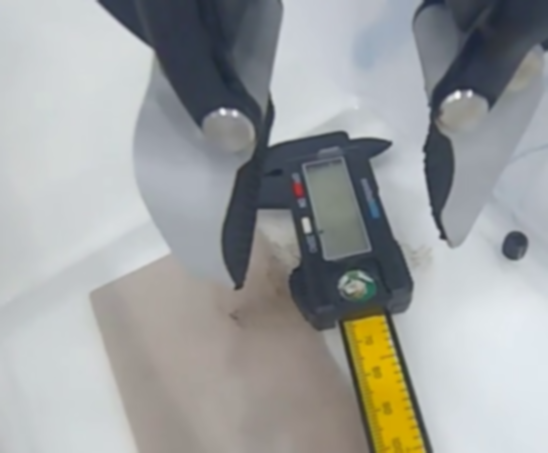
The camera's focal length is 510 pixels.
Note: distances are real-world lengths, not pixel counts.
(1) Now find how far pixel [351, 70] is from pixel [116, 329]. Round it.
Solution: about 13 cm
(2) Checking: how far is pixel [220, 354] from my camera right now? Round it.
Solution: about 16 cm
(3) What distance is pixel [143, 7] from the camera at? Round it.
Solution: about 7 cm
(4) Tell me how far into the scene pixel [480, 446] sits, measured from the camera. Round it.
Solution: about 13 cm
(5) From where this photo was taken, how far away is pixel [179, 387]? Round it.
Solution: about 16 cm
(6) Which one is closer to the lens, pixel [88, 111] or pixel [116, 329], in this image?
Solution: pixel [116, 329]
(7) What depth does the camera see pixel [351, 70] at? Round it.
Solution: about 20 cm
